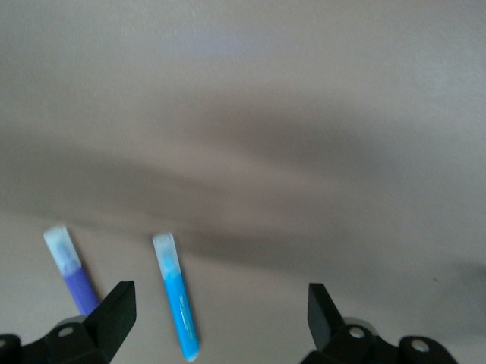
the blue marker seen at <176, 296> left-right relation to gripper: left
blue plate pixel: Not found.
